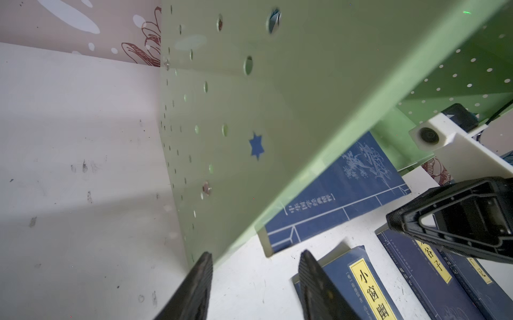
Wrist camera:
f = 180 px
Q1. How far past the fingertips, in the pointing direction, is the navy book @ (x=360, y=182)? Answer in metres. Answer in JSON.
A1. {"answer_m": 0.068}

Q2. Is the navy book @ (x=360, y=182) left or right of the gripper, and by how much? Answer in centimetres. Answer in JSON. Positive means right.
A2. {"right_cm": 9.3}

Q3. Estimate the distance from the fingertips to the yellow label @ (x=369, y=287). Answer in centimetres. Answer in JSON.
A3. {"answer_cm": 24.0}

